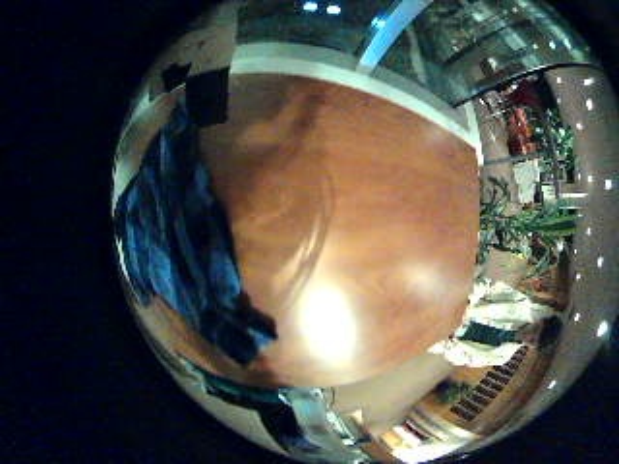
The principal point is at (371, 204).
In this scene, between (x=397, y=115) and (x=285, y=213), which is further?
(x=397, y=115)

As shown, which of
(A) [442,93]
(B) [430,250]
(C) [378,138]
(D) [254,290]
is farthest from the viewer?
(A) [442,93]

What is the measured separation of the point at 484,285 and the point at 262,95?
1.202m

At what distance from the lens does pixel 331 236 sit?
0.193m

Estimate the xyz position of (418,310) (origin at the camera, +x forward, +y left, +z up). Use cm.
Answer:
(26.3, -10.3, -23.1)

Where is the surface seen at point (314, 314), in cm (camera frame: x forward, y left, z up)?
(17.5, 8.6, -16.4)

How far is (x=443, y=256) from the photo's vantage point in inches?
11.62

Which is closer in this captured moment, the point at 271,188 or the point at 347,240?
the point at 271,188

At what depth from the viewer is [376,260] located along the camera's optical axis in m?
0.222

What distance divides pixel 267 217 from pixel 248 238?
0.039 metres

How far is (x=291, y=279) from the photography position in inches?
6.55

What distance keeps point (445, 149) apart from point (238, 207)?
0.404m

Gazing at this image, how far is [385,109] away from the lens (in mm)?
238

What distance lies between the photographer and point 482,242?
0.740 metres

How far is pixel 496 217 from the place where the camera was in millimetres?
587

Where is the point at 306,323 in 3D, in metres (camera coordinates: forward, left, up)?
(0.169, 0.099, -0.182)

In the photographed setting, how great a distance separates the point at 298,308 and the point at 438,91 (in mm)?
1174

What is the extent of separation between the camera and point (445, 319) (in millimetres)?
311

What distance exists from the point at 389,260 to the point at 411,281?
2.89 inches

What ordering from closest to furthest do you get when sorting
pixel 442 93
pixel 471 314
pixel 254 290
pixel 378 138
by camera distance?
pixel 254 290 → pixel 378 138 → pixel 471 314 → pixel 442 93

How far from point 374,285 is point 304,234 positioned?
137 millimetres

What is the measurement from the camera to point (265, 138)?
156mm

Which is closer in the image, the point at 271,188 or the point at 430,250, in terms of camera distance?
the point at 271,188
